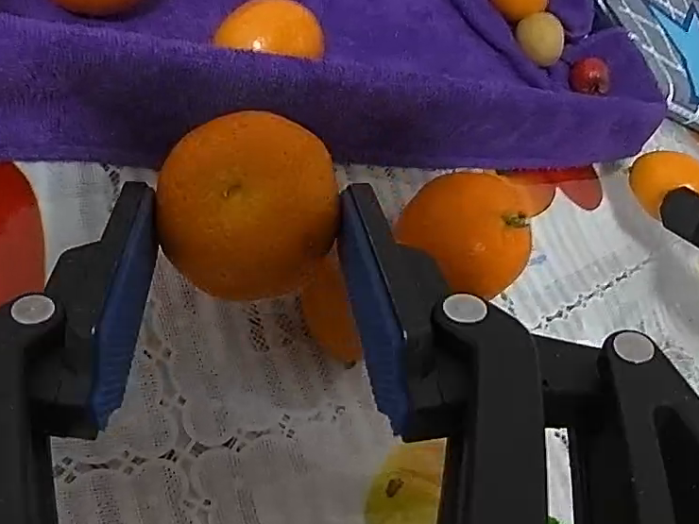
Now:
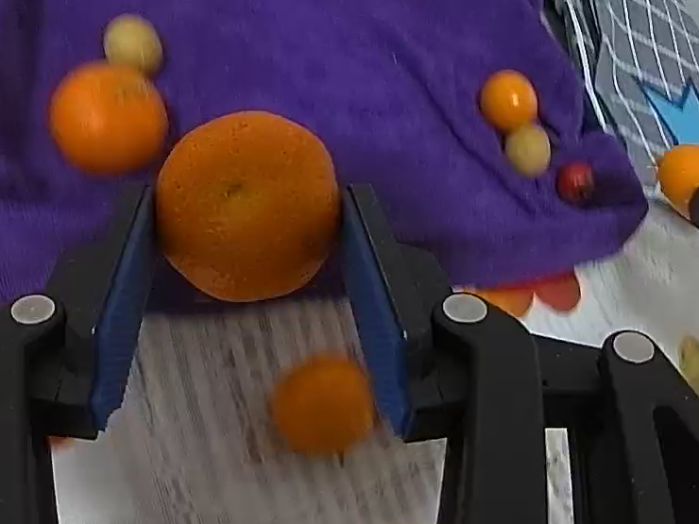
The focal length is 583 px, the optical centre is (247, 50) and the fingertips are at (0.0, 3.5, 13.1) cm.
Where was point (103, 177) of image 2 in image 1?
[86, 14]
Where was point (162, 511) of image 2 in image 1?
[146, 407]
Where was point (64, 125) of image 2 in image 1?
out of view
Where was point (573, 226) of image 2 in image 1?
[591, 118]
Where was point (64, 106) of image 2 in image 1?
out of view
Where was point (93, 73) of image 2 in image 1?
out of view
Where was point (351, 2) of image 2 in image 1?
out of view
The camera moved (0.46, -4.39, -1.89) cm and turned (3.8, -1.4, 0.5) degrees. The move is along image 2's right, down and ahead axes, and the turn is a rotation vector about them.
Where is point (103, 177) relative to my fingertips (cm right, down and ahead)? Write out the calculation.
In image 1: (86, 14)
Lens distortion: small
Corrected for the turn = (86, 14) rotated by (-3.8, 1.4, -0.5) degrees = (101, 54)
Parallax in y = 54 - 177 = -123 px
Pixels from centre = 54 - 50 = 4 px
Depth = (focal length * move down - pixels from centre * move ahead) / parallax = (583 * (-4.39) - 4 * (-1.89)) / (-123) = (-2559.37 - (-7.56)) / (-123) = -2551.81 / (-123) = 20.7 cm
Right of the camera: about -5.3 cm
Down from the camera: about 4.7 cm
From the fingertips = (right, down, depth) - fingertips = (-5.3, 4.7, 20.7) - (0.0, 3.5, 13.1) = (-5.3, 1.2, 7.6) cm
Is that point where the fingertips would close? no
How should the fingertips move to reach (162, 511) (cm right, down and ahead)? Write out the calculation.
In image 1: (146, 407)
Lens distortion: too large to triangulate
Depth by eye: about 12.9 cm
Right of the camera: about -2.5 cm
Down from the camera: about 13.4 cm
From the fingertips = (right, down, depth) - fingertips = (-2.5, 13.4, 12.9) - (0.0, 3.5, 13.1) = (-2.5, 9.9, -0.2) cm
Is that point where the fingertips would close? no
